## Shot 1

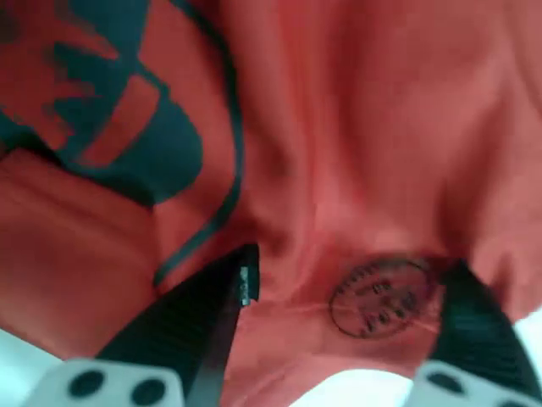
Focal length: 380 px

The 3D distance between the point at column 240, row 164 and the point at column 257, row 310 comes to 2.3in.
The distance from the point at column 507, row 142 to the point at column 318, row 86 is 2.1in.
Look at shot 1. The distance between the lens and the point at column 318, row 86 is 4.2in.
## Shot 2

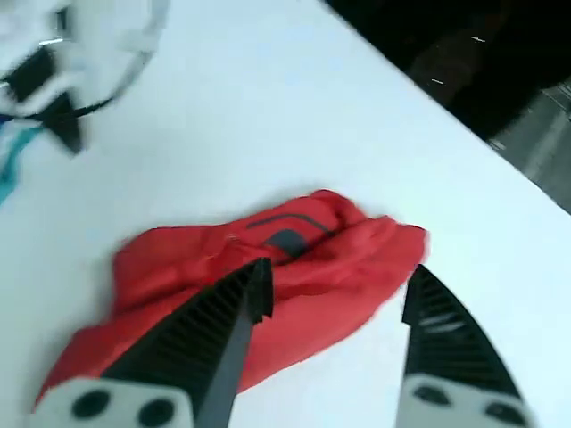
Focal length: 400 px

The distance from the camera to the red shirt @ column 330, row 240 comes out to 14.0in.
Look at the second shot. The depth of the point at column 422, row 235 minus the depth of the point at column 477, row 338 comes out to 11.2in.
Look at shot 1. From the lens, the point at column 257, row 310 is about 5.7in away.
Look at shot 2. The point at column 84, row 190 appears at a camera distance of 13.4in.
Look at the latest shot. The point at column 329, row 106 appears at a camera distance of 16.8in.
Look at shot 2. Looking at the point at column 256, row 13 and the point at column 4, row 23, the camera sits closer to the point at column 4, row 23.
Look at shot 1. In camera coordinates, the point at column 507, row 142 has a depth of 4.1in.
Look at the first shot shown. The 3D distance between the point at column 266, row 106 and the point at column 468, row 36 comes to 2.1in.
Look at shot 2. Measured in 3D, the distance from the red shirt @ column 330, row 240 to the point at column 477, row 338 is 10.3in.
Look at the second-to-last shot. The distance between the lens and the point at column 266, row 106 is 4.1in.
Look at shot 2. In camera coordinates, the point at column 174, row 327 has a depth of 3.9in.
